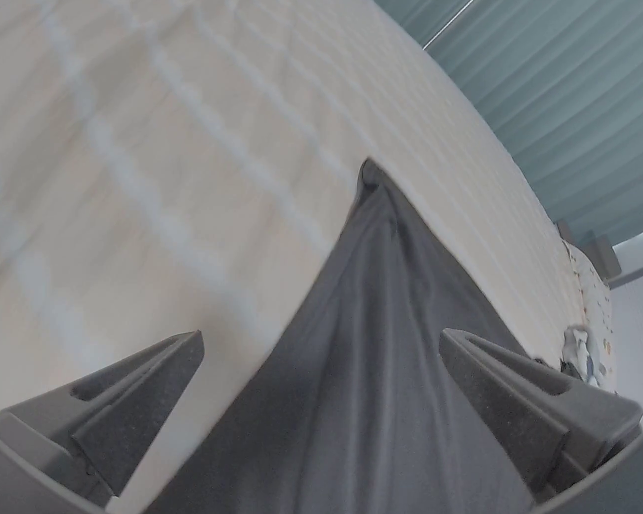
[request] Depth to pixel (283, 252), please. Answer in centimeters.
[reply] 17.2 centimeters
[request] Depth to pixel (424, 433), please. Answer in centimeters.
[reply] 18.3 centimeters
[request] Depth to pixel (408, 404), please. Answer in centimeters.
[reply] 18.2 centimeters
[request] Depth to pixel (370, 182), please. Answer in centimeters.
[reply] 23.9 centimeters
[request] Depth to pixel (317, 263), please. Answer in centimeters.
[reply] 18.4 centimeters
